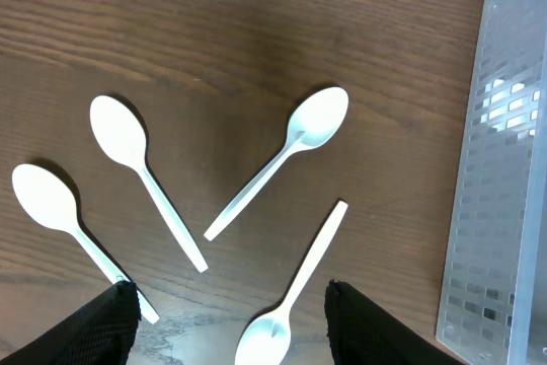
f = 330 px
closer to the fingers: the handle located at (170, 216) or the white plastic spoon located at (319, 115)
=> The handle.
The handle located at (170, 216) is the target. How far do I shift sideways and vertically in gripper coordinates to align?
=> Left: 0.048 m; down: 0.075 m.
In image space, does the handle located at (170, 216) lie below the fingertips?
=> No.
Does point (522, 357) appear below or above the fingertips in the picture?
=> Below.
